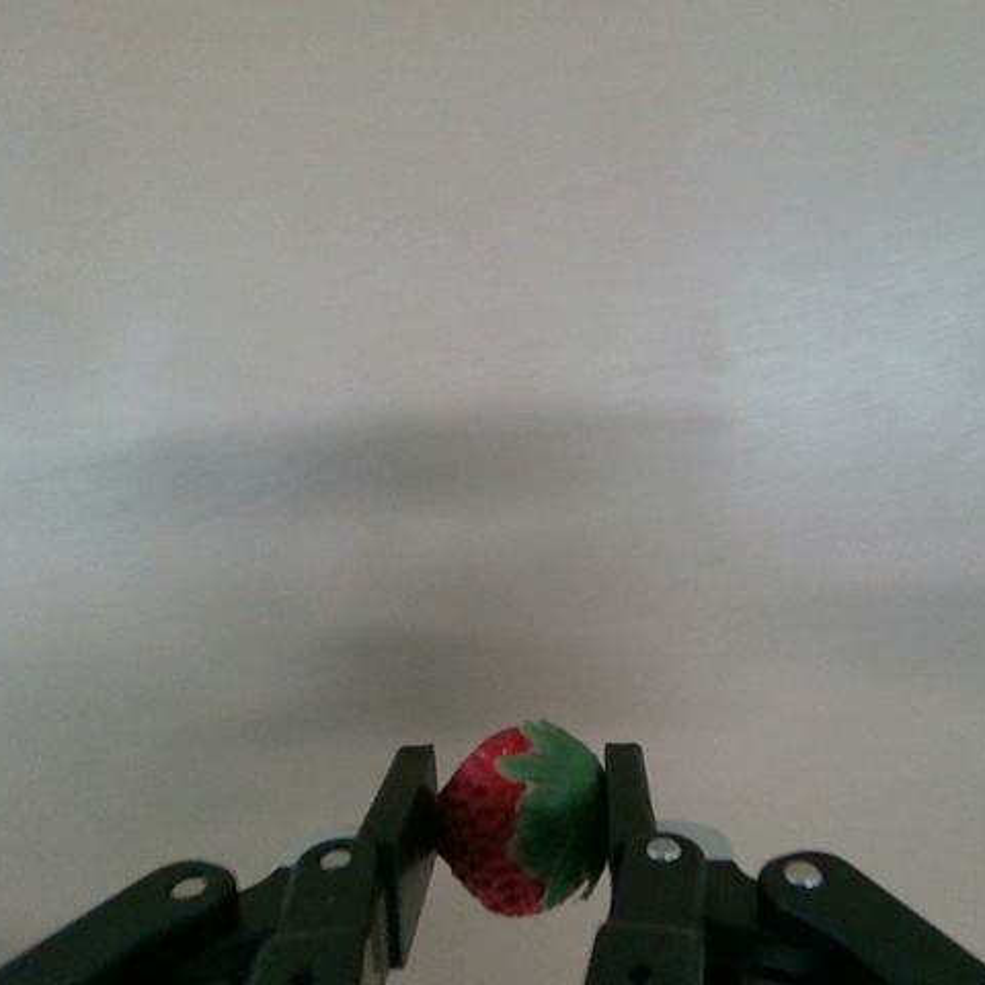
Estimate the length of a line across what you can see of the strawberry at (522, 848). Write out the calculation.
Physical size ≈ 3.3 cm
Endpoints: (522, 725), (522, 916)
Apparent size = 916 - 725 = 191 px
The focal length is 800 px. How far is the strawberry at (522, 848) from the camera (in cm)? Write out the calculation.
Distance = focal length × physical size / apparent size = 800 × 3.3 / 191 = 13.8 cm
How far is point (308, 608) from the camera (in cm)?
28.8
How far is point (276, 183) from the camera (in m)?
0.276
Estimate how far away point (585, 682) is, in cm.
28.2
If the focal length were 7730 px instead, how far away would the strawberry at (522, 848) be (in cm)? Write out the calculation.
Distance = focal length × physical size / apparent size = 7730 × 3.3 / 191 = 133.6 cm
